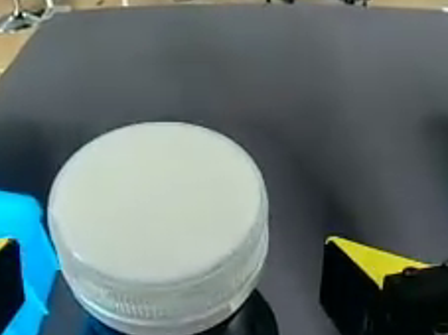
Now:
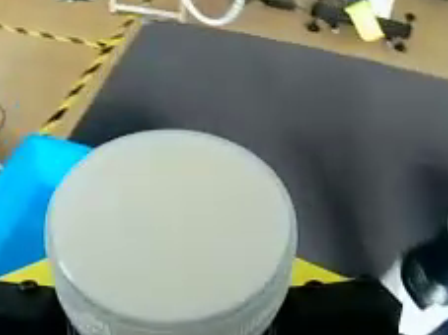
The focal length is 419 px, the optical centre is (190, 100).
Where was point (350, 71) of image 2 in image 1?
[309, 20]
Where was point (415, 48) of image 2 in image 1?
[379, 2]
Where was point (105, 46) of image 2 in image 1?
hidden
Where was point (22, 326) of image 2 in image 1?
on the gripper
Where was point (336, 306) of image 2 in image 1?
on the gripper
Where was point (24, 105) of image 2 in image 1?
out of view
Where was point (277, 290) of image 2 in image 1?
on the gripper
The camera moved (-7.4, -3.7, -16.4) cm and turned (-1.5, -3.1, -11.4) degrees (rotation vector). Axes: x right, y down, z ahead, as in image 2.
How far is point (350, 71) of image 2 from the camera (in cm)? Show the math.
In image 1: (309, 20)
Lens distortion: too large to triangulate
Depth ~ 71.7 cm
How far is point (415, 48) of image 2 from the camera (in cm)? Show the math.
In image 1: (379, 2)
Lens distortion: too large to triangulate
Depth ~ 252.4 cm
